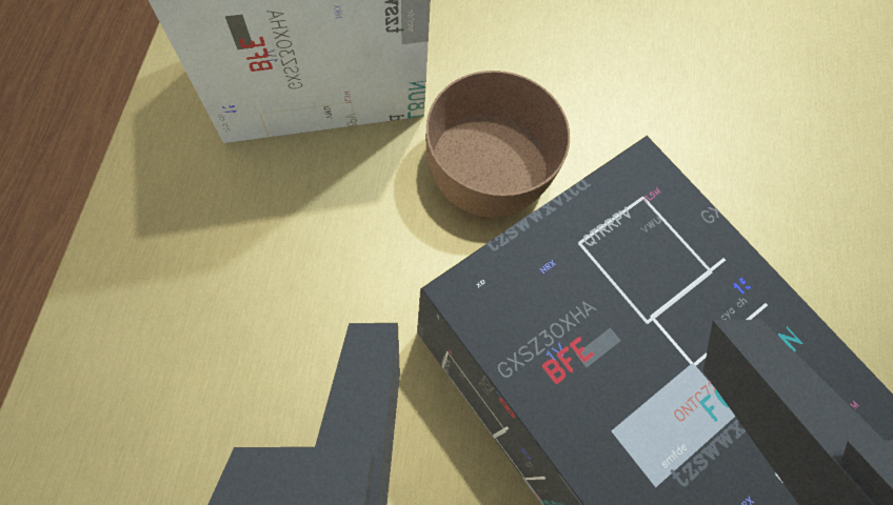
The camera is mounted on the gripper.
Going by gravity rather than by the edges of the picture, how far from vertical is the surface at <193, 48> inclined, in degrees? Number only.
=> 0
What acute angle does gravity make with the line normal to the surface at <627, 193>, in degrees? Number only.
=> 0
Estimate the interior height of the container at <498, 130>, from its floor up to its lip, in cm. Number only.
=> 4.4
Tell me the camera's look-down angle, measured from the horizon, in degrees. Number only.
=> 69
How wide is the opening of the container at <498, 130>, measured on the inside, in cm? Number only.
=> 9.5
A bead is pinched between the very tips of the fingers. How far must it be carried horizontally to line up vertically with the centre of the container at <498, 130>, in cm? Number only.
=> 19.6
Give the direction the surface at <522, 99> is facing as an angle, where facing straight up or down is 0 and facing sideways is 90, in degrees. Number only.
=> 85
